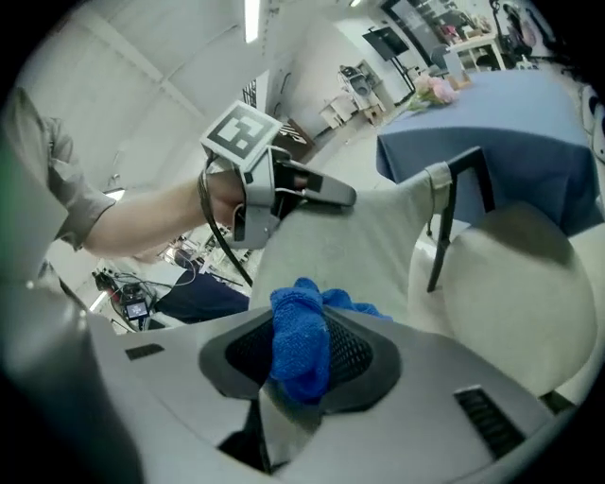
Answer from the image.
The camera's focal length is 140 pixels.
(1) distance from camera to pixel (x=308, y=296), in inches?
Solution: 3.6 inches
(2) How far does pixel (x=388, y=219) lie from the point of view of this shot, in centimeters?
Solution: 22.6 centimeters
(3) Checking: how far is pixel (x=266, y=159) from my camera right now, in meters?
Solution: 0.126 meters
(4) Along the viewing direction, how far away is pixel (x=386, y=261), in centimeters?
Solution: 20.8 centimeters
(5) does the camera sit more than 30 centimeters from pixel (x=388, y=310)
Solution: no
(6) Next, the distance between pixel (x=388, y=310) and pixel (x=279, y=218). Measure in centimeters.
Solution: 20.0 centimeters
